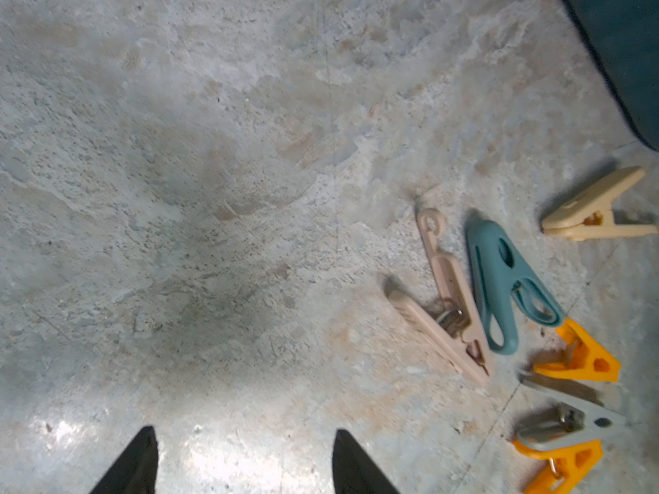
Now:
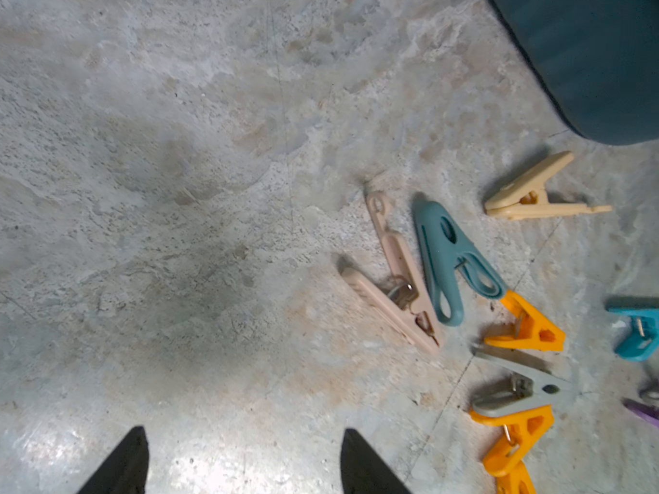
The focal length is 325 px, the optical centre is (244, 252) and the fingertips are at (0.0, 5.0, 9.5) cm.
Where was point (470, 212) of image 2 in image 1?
[525, 230]
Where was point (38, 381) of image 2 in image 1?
[72, 404]
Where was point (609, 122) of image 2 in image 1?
out of view
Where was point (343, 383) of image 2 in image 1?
[384, 410]
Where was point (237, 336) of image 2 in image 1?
[276, 359]
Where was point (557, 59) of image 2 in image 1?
[635, 64]
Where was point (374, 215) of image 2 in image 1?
[425, 234]
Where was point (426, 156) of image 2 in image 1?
[481, 168]
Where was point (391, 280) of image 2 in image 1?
[439, 302]
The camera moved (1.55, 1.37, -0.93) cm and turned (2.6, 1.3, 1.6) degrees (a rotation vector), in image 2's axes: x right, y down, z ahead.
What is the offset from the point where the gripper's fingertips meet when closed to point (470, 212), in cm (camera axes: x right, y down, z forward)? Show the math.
In image 1: (525, 230)
Lens distortion: small
With the camera's turn undone = (525, 230) rotated by (-2.6, -1.3, -1.6) degrees = (511, 237)
Disparity in x = 511 - 470 = 41 px
Pixels from centre = 511 - 244 = 267 px
Depth = (focal length × move right - pixels from centre × move ahead) / disparity = (325 × 1.55 - 267 × (-0.93)) / 41 = (503.75 - (-248.31)) / 41 = 752.06 / 41 = 18.3 cm
Right of the camera ≈ 12.8 cm
Down from the camera ≈ -2.1 cm
From the fingertips = (right, down, depth) - fingertips = (12.8, -2.1, 18.3) - (0.0, 5.0, 9.5) = (12.8, -7.1, 8.8) cm
Between the fingers? no
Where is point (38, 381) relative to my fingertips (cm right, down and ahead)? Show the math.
In image 1: (72, 404)
Lens distortion: small
With the camera's turn undone = (72, 404) rotated by (-2.6, -1.3, -1.6) degrees = (63, 429)
Disparity in y = 429 - 381 = 48 px
Pixels from centre = 429 - 252 = 177 px
Depth = (focal length × move down - pixels from centre × move ahead) / disparity = (325 × 1.37 - 177 × (-0.93)) / 48 = (445.25 - (-164.61)) / 48 = 609.86 / 48 = 12.7 cm
Right of the camera ≈ -8.1 cm
Down from the camera ≈ 4.7 cm
From the fingertips = (right, down, depth) - fingertips = (-8.1, 4.7, 12.7) - (0.0, 5.0, 9.5) = (-8.1, -0.3, 3.2) cm
Between the fingers? no
